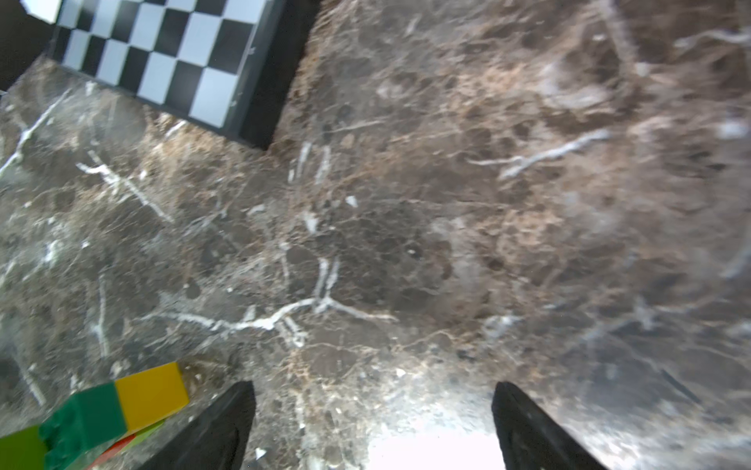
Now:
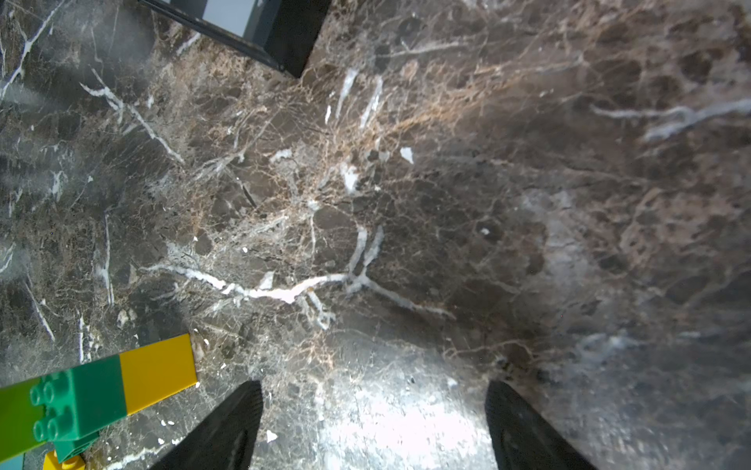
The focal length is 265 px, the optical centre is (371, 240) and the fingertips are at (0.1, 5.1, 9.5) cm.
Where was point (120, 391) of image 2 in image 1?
[120, 414]
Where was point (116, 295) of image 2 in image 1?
[110, 348]
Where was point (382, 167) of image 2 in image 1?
[334, 212]
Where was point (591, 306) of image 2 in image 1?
[486, 296]
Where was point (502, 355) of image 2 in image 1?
[433, 343]
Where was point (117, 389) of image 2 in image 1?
[117, 413]
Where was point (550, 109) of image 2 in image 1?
[442, 162]
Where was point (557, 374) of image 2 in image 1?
[472, 351]
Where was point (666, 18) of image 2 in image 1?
[501, 102]
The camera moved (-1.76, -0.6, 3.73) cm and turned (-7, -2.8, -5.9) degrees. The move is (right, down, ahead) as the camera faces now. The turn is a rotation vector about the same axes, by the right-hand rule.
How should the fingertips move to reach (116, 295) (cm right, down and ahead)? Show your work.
In image 1: (110, 348)
Lens distortion: small
With the camera's turn undone = (110, 348) rotated by (7, 2.8, 5.9) degrees = (135, 284)
Parallax in x = 135 − 116 = 19 px
Pixels from centre = 135 − 371 = -236 px
Depth = (focal length × move right − pixels from centre × move ahead) / parallax = (265 × (-1.76) − (-236) × 3.73) / 19 = (-466.4 − (-880.28)) / 19 = 413.88 / 19 = 21.8 cm
Right of the camera ≈ -21.1 cm
Down from the camera ≈ 4.2 cm
From the fingertips = (right, down, depth) − fingertips = (-21.1, 4.2, 21.8) − (0.1, 5.1, 9.5) = (-21.2, -0.9, 12.3) cm
Would closing now pinch that exact spot? no
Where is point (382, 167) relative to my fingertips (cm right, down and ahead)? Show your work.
In image 1: (334, 212)
Lens distortion: small
With the camera's turn undone = (334, 212) rotated by (7, 2.8, 5.9) degrees = (351, 176)
Parallax in x = 351 − 382 = -31 px
Pixels from centre = 351 − 371 = -20 px
Depth = (focal length × move right − pixels from centre × move ahead) / parallax = (265 × (-1.76) − (-20) × 3.73) / (-31) = (-466.4 − (-74.6)) / (-31) = -391.8 / (-31) = 12.6 cm
Right of the camera ≈ 0.5 cm
Down from the camera ≈ -3.2 cm
From the fingertips = (right, down, depth) − fingertips = (0.5, -3.2, 12.6) − (0.1, 5.1, 9.5) = (0.4, -8.3, 3.1) cm
Would closing now pinch that exact spot? no
